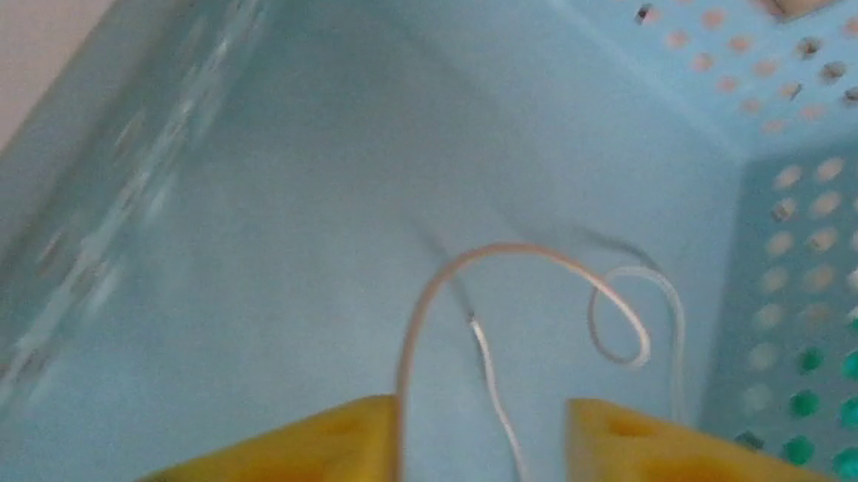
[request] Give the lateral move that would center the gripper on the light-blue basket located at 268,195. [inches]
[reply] left 2.0
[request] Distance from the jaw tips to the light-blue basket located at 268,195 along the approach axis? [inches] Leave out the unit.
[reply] 2.5
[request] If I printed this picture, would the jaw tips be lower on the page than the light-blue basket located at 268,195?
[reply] yes
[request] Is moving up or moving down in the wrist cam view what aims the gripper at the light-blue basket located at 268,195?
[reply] up
